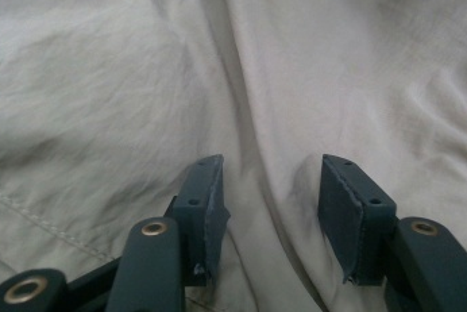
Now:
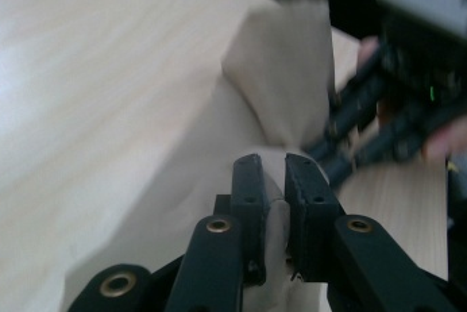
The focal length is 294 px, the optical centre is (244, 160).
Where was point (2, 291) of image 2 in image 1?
out of view
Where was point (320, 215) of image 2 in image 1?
on the gripper
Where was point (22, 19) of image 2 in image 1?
out of view
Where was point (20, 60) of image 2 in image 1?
out of view
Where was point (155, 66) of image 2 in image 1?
out of view
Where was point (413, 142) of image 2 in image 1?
moved
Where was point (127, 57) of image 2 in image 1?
out of view
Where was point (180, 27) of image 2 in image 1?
out of view
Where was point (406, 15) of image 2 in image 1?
moved
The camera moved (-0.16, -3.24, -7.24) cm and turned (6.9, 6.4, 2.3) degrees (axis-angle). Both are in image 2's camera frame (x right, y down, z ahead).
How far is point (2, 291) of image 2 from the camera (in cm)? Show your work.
In image 1: out of view, so can't triangulate
Estimated depth ≈ 14.8 cm
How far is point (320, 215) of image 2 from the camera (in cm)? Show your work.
In image 1: it moves with the camera, so can't triangulate
Estimated depth ≈ 7.7 cm
